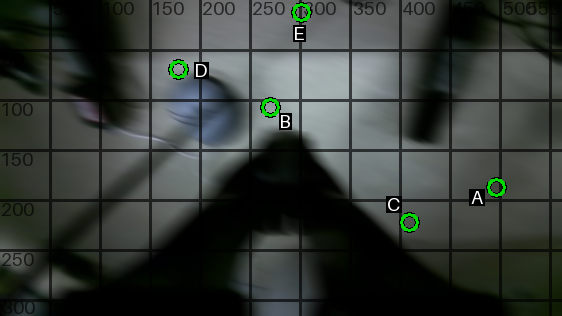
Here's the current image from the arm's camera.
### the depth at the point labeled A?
29.4 cm

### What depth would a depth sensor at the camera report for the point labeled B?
30.4 cm

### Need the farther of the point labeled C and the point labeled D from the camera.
The point labeled C

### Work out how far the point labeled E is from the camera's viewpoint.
23.4 cm

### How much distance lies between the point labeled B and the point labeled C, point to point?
26.8 cm

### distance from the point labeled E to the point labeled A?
31.1 cm

